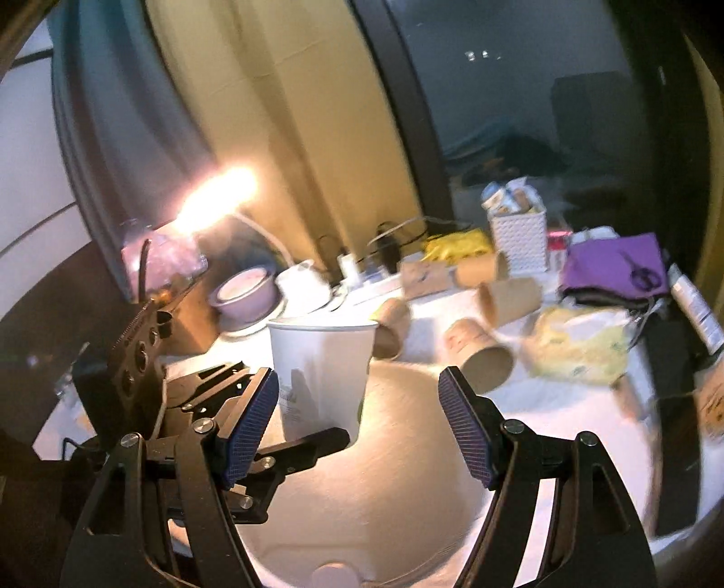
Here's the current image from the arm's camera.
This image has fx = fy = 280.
Pixel (443,425) has a depth from the camera of eleven inches.
When pixel (190,441) and pixel (455,231) are compared by camera distance, the farther is pixel (455,231).
Pixel (316,135) has a depth from the camera of seventeen inches.
Between pixel (370,219) and pixel (565,298), the one closer to the camera is pixel (565,298).
The actual distance between pixel (565,298) and pixel (190,441) is close to eighteen inches.
